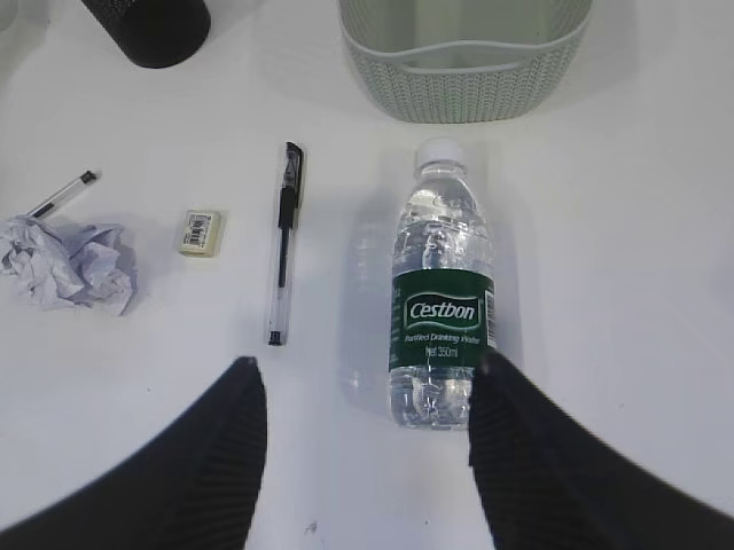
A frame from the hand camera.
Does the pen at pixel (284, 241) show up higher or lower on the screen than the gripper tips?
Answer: In the picture, the pen at pixel (284, 241) appears higher than the gripper tips.
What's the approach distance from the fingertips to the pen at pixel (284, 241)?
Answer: The pen at pixel (284, 241): 26.2 centimeters.
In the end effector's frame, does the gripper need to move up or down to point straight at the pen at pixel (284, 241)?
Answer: Shift down.
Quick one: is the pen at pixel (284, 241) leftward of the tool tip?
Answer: Yes
